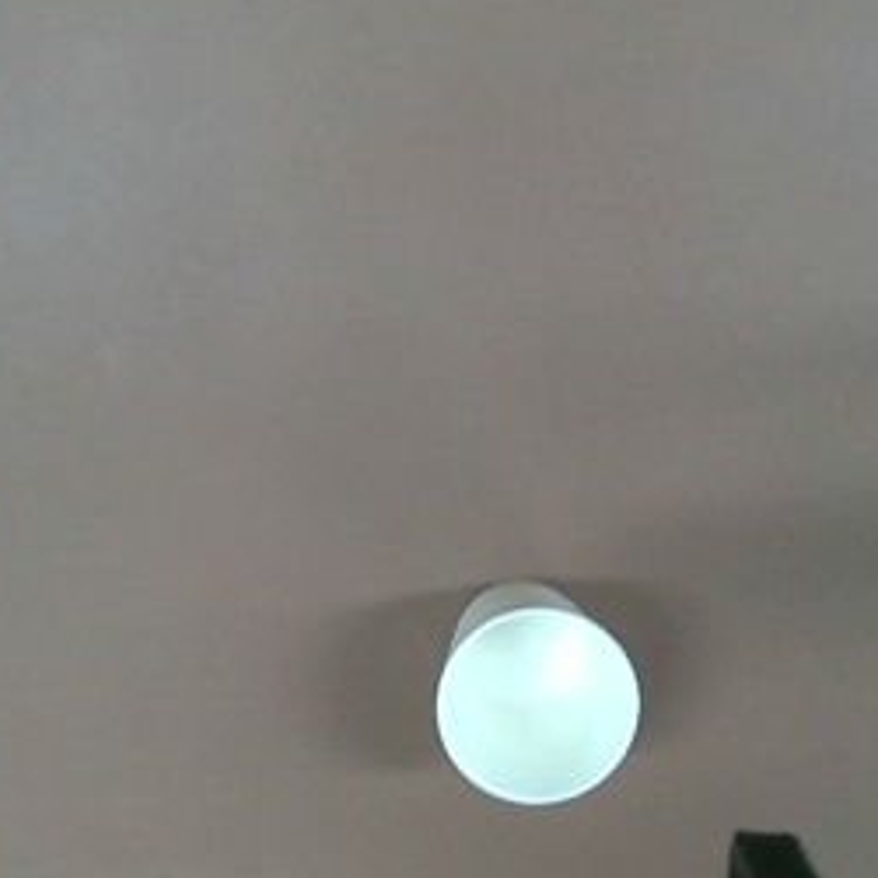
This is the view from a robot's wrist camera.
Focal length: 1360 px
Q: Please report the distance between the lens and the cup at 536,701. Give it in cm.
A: 51.7 cm
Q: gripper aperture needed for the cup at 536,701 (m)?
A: 0.075 m
